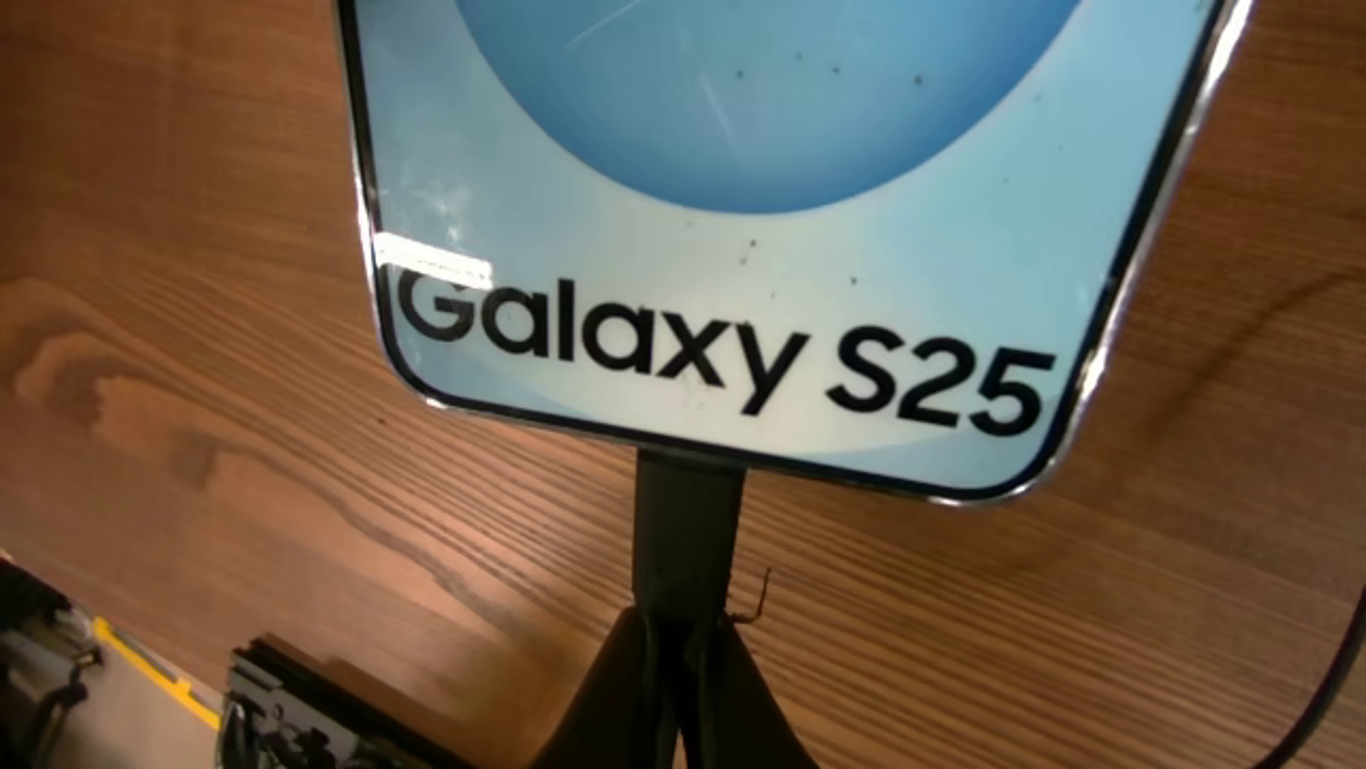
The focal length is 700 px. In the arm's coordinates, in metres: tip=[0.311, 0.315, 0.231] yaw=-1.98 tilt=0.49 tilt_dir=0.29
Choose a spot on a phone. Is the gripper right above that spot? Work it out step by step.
Phone: at (760, 223)
Going straight down, the gripper lands at: (847, 427)
Offset right in the picture ~ 0.017 m (as if seen from straight overhead; perspective puts the point's pixel left of the landing spot)
Offset up in the picture ~ 0.051 m
Picture right, in the arm's axes = (cos(yaw), sin(yaw)) = (cos(-1.98), sin(-1.98)) = (-0.398, -0.917)
Picture up, in the arm's axes = (-sin(yaw), cos(yaw)) = (0.917, -0.398)
Move = offset right * picture right + offset up * picture up = 0.017 * (-0.398, -0.917) + 0.051 * (0.917, -0.398) = (0.040, -0.036) m
Target = tip + move = (0.311, 0.315) + (0.040, -0.036) = (0.351, 0.279) m
Length of the move = sqrt(0.040**2 + (-0.036)**2) = 0.054 m
Lined up (within 0.02 m)? 0.054 >= 0.02, so no
